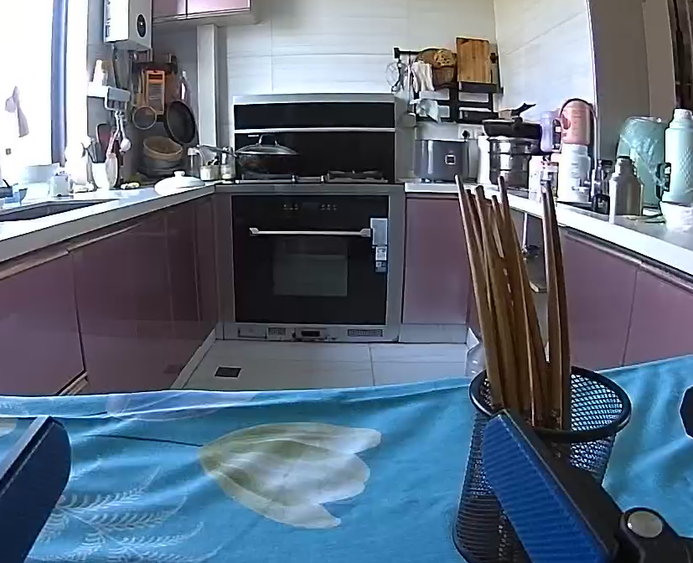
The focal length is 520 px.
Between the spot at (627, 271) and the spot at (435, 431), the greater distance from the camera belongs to the spot at (627, 271).
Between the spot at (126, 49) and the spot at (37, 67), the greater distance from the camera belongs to the spot at (126, 49).
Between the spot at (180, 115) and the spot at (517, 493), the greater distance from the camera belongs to the spot at (180, 115).
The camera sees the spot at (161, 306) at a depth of 1.58 m.
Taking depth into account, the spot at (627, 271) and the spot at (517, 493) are 1.08 m apart.
